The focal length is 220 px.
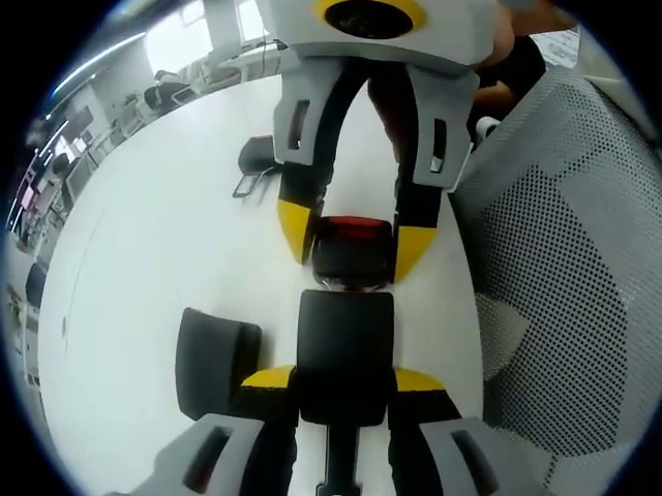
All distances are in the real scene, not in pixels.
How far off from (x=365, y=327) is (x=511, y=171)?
0.173m

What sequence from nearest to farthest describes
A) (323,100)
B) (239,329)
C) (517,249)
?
(323,100) < (239,329) < (517,249)

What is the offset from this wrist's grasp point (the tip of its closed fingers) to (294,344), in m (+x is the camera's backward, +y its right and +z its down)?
(-0.016, -0.032, -0.006)

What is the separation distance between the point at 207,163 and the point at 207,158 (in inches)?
0.52

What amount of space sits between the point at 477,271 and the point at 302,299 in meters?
0.163

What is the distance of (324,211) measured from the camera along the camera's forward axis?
0.177 metres

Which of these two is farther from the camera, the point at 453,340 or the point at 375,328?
the point at 453,340

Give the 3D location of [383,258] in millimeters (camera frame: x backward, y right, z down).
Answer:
(-130, 26, -2)

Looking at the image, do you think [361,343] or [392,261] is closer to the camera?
[361,343]

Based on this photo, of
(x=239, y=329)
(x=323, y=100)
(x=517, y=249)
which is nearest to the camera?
(x=323, y=100)

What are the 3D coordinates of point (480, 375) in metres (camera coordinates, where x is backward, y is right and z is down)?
(-0.117, 0.099, 0.080)

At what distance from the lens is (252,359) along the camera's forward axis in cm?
12.0

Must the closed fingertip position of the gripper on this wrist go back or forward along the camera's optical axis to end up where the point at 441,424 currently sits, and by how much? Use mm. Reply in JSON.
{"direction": "back", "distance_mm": 63}

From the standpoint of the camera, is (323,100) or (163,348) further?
(163,348)

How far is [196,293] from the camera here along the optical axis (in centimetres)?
14.6

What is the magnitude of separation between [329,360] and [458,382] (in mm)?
93

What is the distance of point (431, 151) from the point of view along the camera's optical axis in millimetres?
89

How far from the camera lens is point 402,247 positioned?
0.394ft

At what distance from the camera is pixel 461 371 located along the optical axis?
11.9 cm

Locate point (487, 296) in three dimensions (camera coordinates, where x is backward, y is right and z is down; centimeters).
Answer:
(-16.3, 13.2, 3.0)

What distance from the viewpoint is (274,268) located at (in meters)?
0.155

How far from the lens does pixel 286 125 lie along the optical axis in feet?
0.315

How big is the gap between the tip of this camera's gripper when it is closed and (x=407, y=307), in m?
0.056

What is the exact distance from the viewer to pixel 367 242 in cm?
13.2

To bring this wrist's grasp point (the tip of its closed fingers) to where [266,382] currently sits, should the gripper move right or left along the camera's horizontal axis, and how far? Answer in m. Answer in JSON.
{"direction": "left", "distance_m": 0.036}

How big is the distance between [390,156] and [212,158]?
0.215m

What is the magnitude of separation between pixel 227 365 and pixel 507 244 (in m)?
0.225
